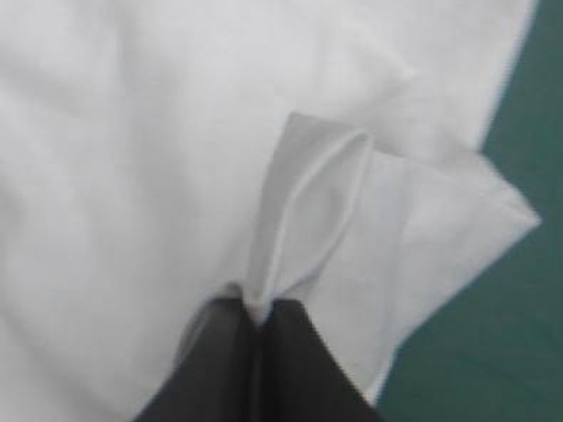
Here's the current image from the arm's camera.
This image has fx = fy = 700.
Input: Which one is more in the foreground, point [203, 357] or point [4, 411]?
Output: point [203, 357]
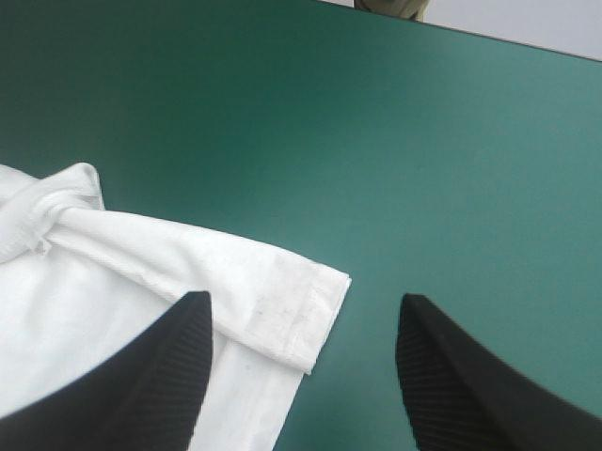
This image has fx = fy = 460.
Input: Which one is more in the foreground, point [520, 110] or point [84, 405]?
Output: point [84, 405]
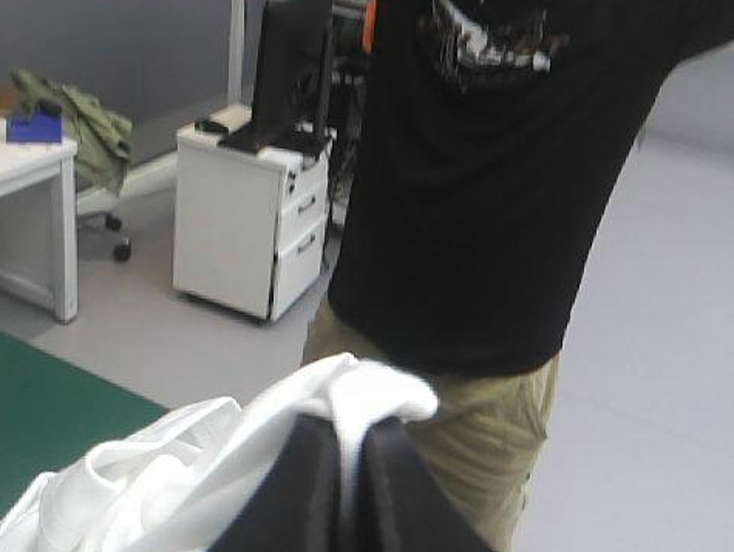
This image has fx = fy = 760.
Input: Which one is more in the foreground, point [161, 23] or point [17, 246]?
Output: point [17, 246]
